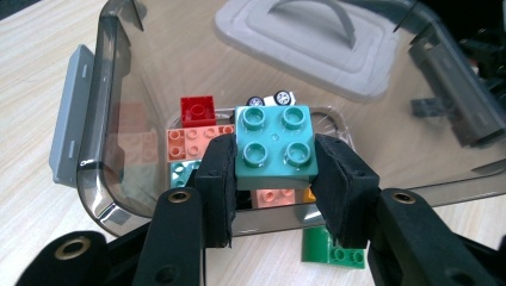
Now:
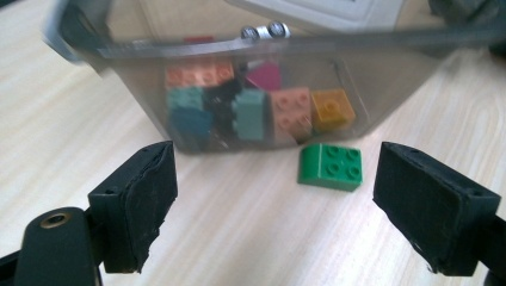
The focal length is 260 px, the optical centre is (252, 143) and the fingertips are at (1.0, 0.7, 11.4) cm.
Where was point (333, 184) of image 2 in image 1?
[337, 265]
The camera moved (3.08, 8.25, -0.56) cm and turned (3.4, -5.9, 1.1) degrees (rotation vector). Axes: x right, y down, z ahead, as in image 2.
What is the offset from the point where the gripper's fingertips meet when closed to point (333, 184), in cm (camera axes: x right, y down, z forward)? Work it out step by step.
Same point in image 1: (337, 265)
Lens distortion: small
With the camera's turn undone = (337, 265) rotated by (-3.4, 5.9, -1.1) degrees = (374, 288)
Parallax in y = 288 − 184 = 104 px
Pixels from centre = 288 − 143 = 145 px
Depth = (focal length × move down − pixels from centre × move ahead) / parallax = (260 × 8.25 − 145 × (-0.56)) / 104 = (2145 − (-81.2)) / 104 = 2226.2 / 104 = 21.4 cm
Right of the camera = (x − centre x) × depth / focal length = (333 − 252) × 21.4 / 260 = 6.7 cm
Down from the camera = (y − centre y) × depth / focal length = (184 − 143) × 21.4 / 260 = 3.4 cm
From the fingertips = (right, down, depth) − fingertips = (6.7, 3.4, 21.4) − (1.0, 0.7, 11.4) = (5.7, 2.7, 10.0) cm
Would closing now pinch that exact spot? no
